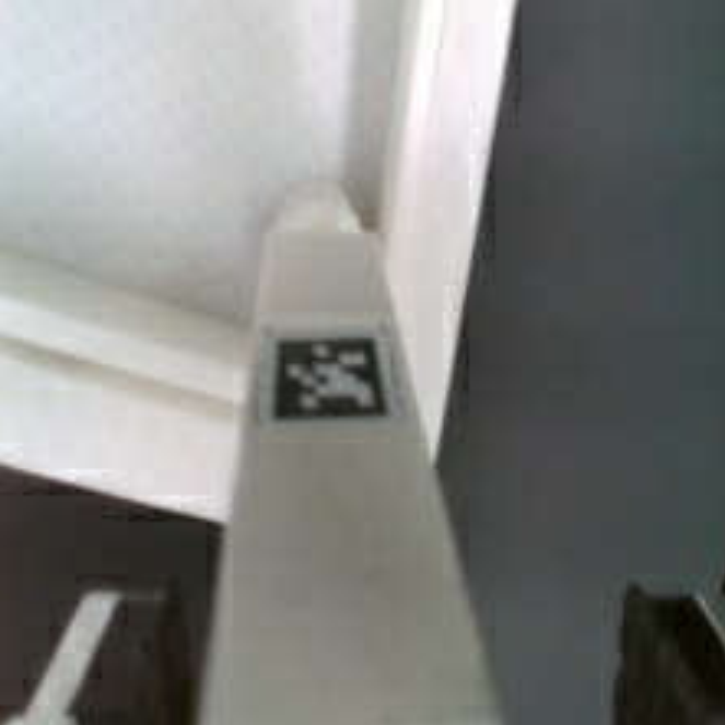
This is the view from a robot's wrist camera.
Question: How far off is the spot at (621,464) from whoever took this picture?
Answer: About 22.5 centimeters

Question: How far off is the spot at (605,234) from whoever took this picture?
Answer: About 20.1 centimeters

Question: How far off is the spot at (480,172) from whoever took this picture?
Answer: About 16.1 centimeters

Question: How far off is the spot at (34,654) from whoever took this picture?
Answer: About 20.2 centimeters

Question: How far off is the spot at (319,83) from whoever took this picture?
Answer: About 17.4 centimeters

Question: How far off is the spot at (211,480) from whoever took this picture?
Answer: About 16.9 centimeters

